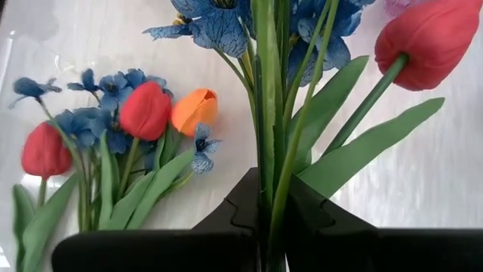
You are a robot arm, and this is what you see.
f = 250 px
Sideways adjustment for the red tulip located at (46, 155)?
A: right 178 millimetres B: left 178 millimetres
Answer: B: left 178 millimetres
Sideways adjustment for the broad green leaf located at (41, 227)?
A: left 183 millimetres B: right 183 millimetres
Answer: A: left 183 millimetres
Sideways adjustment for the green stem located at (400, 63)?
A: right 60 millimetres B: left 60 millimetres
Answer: A: right 60 millimetres
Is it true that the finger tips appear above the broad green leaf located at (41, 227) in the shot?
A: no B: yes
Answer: B: yes
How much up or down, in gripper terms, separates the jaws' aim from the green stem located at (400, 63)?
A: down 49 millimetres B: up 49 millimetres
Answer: B: up 49 millimetres
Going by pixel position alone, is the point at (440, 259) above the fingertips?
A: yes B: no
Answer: B: no
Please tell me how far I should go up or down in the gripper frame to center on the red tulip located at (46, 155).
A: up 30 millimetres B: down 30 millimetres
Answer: B: down 30 millimetres
